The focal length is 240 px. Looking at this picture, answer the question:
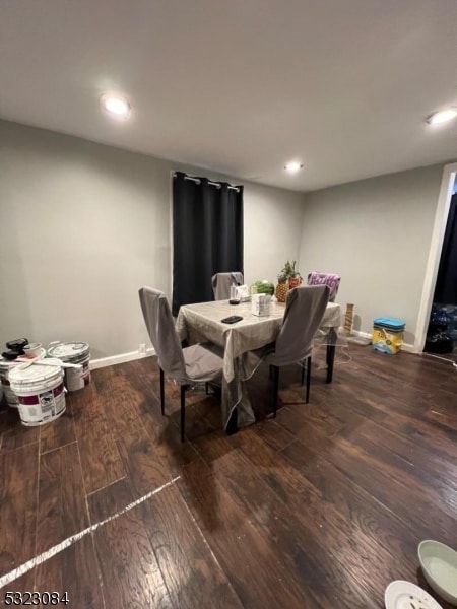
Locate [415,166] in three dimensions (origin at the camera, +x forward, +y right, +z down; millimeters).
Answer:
(2994, 2296, -1686)

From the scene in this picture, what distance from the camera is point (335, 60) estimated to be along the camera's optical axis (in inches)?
51.9

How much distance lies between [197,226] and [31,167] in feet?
5.44

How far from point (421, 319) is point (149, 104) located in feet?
12.2

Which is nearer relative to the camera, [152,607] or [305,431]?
[152,607]

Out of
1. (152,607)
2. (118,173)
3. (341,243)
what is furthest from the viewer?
(341,243)

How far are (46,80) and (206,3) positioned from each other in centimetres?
115

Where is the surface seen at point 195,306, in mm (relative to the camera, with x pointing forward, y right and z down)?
(2141, -289, 13)

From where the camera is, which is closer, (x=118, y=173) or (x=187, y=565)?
(x=187, y=565)

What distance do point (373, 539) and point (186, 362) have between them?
1.32 meters

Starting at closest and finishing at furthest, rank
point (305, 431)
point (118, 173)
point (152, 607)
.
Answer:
point (152, 607), point (305, 431), point (118, 173)

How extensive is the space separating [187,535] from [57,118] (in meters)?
2.91

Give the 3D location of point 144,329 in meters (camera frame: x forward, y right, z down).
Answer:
(2.96, -1.02, 0.30)

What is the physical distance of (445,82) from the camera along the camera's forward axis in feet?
4.82

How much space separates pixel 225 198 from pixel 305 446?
114 inches

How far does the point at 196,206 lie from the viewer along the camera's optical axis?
307 cm

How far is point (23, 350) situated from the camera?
6.75 ft

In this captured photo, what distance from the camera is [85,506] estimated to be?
1226 mm

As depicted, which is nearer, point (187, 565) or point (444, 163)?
point (187, 565)

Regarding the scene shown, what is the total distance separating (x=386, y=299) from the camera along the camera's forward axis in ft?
11.4

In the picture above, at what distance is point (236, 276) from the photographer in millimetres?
2754

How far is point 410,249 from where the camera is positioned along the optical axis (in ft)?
10.4

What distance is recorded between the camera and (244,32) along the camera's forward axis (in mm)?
1166
